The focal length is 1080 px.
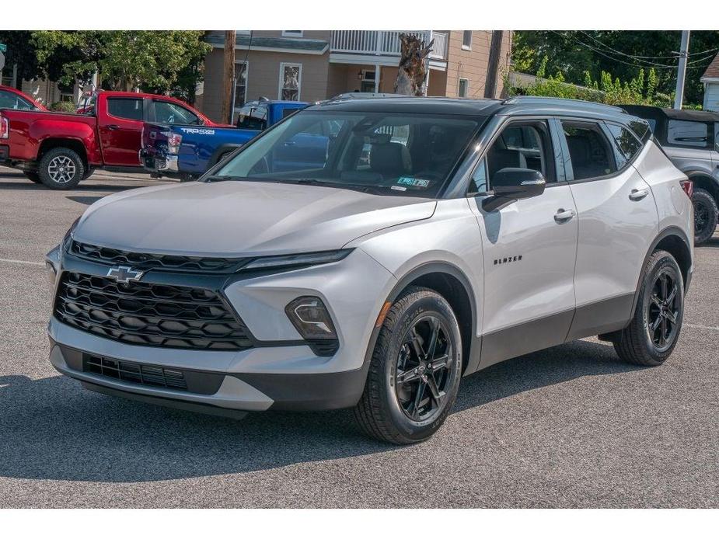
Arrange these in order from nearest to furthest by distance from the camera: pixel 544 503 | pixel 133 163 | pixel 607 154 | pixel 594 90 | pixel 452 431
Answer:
pixel 544 503
pixel 452 431
pixel 607 154
pixel 133 163
pixel 594 90

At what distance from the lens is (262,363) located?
4852 millimetres

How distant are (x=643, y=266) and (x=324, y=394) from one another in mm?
3277

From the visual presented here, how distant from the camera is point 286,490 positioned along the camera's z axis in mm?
4652

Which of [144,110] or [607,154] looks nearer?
[607,154]

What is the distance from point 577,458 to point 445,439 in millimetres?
686

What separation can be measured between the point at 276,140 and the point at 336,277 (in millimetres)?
2173

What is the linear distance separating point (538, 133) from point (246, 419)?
2.54 m

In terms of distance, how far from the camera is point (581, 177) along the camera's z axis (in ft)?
22.6

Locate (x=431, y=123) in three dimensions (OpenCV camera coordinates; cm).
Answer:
(42, -86, 629)

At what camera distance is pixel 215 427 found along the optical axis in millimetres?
5574

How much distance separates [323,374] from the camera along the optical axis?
4918 millimetres

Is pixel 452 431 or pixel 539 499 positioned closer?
pixel 539 499

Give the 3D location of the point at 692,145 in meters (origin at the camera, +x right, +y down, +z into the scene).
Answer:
(5.34, -1.99, 17.28)

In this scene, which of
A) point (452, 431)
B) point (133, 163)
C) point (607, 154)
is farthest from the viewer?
point (133, 163)

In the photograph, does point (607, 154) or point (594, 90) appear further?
point (594, 90)

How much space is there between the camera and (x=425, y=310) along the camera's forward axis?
5363mm

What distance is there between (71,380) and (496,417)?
8.30ft

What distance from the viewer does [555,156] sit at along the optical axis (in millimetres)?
6711

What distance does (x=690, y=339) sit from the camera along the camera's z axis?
8.78 meters

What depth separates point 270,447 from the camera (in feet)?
17.3

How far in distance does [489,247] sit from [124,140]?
15797 millimetres

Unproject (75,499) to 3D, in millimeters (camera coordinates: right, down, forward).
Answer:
(-1165, 943, 4422)
